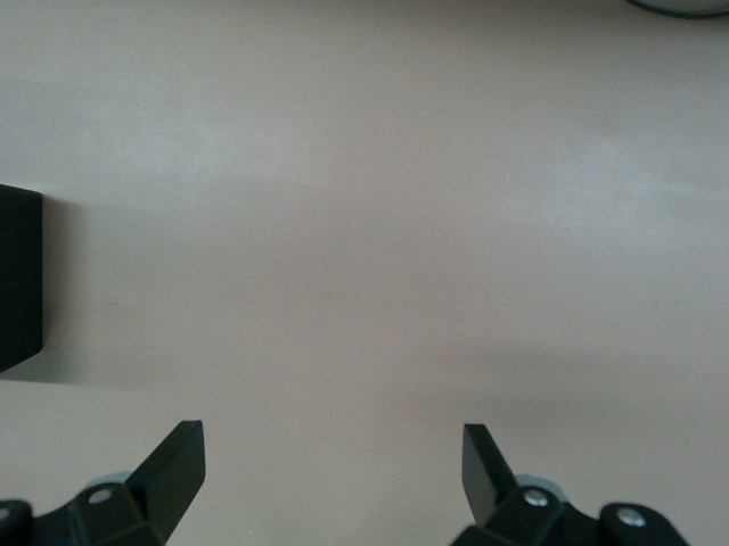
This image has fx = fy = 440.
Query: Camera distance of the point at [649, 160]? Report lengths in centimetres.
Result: Roughly 59 cm from the viewpoint.
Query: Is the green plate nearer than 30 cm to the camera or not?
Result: I can't answer that: there isn't a green plate in the photo.
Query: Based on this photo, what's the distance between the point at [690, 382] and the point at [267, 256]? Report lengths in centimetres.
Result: approx 63 cm
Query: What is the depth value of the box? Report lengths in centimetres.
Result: 54 cm or so.
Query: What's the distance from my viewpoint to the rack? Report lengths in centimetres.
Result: This image doesn't seem to have a rack in it.
